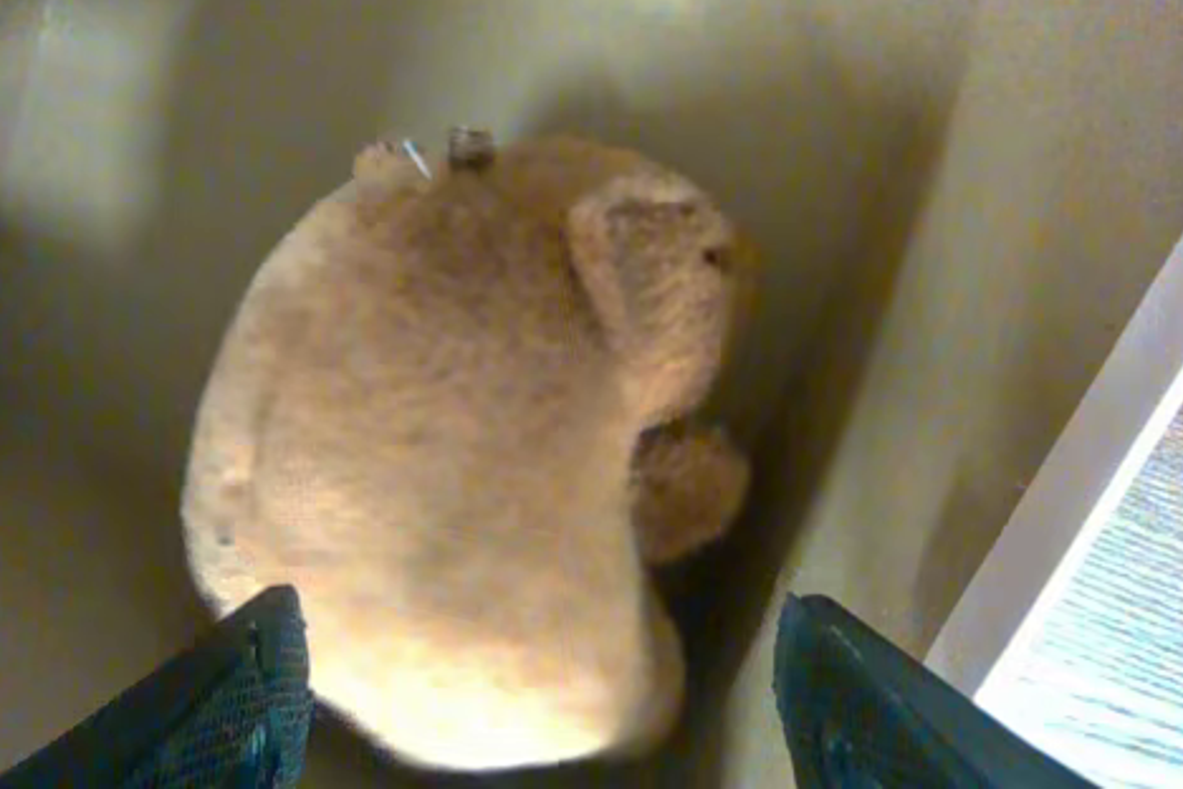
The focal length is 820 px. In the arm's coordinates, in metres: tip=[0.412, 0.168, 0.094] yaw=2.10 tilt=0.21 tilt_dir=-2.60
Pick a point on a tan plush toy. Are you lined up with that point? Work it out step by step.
Tan plush toy: at (453, 464)
Where the gripper would land: (552, 496)
Gap right in the picture ≈ -0.016 m
Gap up in the picture ≈ 0.007 m
Picture right, in the arm's axes = (cos(yaw), sin(yaw)) = (cos(2.10), sin(2.10)) = (-0.505, 0.863)
Picture up, in the arm's axes = (-sin(yaw), cos(yaw)) = (-0.863, -0.505)
Move = gap right × picture right + gap up × picture up = -0.016 × (-0.505, 0.863) + 0.007 × (-0.863, -0.505) = (0.002, -0.017) m
New position = tip + move = (0.412, 0.168) + (0.002, -0.017) = (0.414, 0.151) m
Length of the move = √(0.002² + (-0.017)²) = 0.017 m
Lined up (within 0.02 m)? 0.017 < 0.02, so yes
